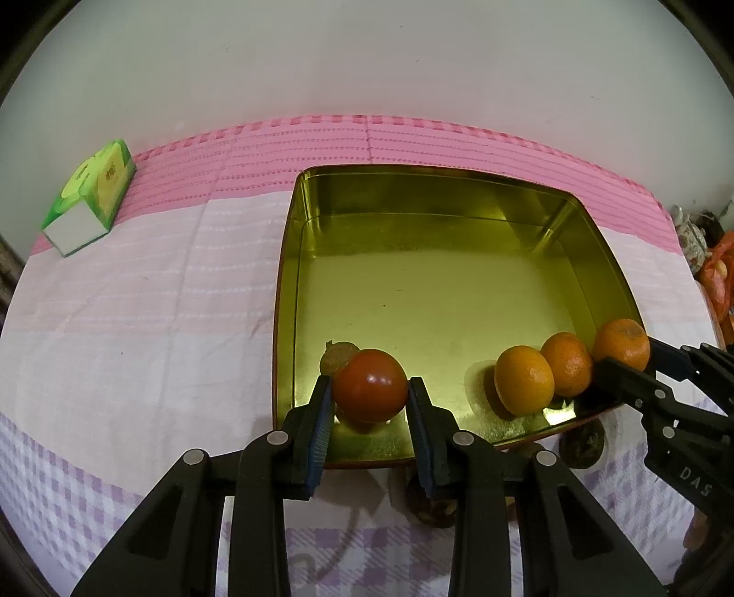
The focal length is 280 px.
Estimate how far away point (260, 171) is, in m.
0.245
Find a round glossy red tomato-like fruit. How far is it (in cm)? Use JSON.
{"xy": [369, 385], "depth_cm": 10.5}
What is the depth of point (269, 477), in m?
0.061
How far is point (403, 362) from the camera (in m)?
0.165
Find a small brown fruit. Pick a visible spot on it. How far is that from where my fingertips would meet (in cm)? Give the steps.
Where the fingertips would meet: at (367, 384), depth ≈ 13.1 cm
Small brown fruit: at (337, 355), depth ≈ 14.2 cm
Forward = object depth − fingertip depth = 14.2 − 13.1 = 1.1 cm
Right of the fingertips ≈ -1.5 cm
Down from the fingertips ≈ -1.2 cm
Distance = √(forward² + right² + down²) = √(1.1² + (-1.5)² + (-1.2)²) = 2.2 cm
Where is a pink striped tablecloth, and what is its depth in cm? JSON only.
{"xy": [137, 294], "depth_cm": 17.5}
